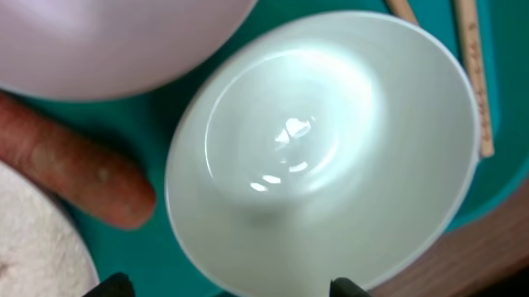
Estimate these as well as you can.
The horizontal and vertical correction to target the teal tray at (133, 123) is 4.4 centimeters to the left and 1.9 centimeters up.
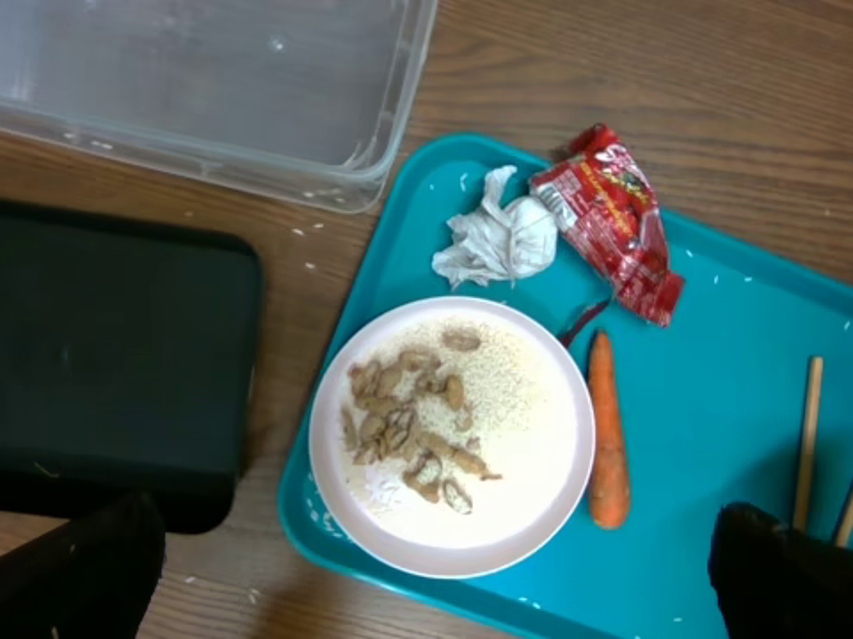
The horizontal and vertical correction to target the plate at (427, 560) is 0.8 centimeters to the left and 24.1 centimeters down.
